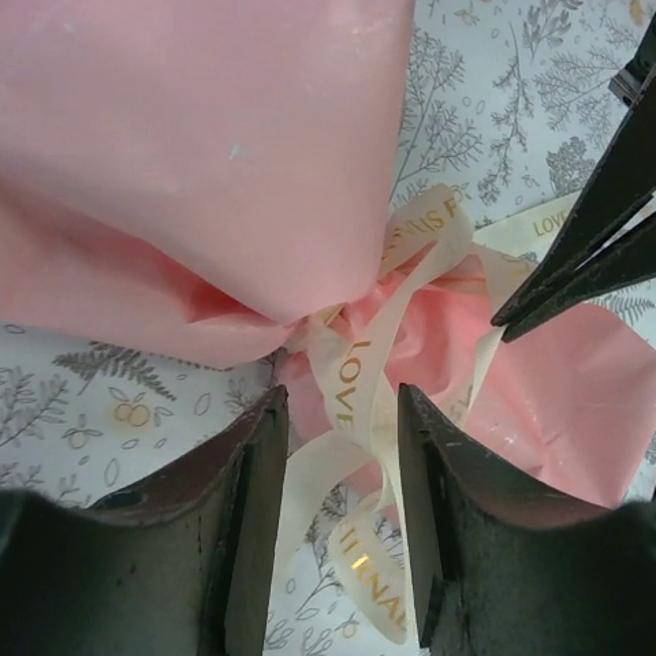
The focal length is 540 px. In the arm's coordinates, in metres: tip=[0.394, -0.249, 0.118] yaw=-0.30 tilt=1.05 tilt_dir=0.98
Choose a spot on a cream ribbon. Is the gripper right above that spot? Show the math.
Cream ribbon: pixel (346, 368)
Spot straight below the gripper: (236, 398)
Offset right in the picture ≈ 0.025 m
Offset up in the picture ≈ 0.012 m
Picture right, in the arm's axes = (cos(yaw), sin(yaw)) = (cos(-0.30), sin(-0.30)) = (0.955, -0.296)
Picture up, in the arm's axes = (-sin(yaw), cos(yaw)) = (0.296, 0.955)
Move = offset right × picture right + offset up × picture up = 0.025 × (0.955, -0.296) + 0.012 × (0.296, 0.955) = (0.027, 0.004) m
New position = tip + move = (0.394, -0.249) + (0.027, 0.004) = (0.421, -0.245) m
Distance to move = √(0.027² + 0.004²) = 0.027 m
Lined up (within 0.02 m)? 0.027 ≥ 0.02, so no
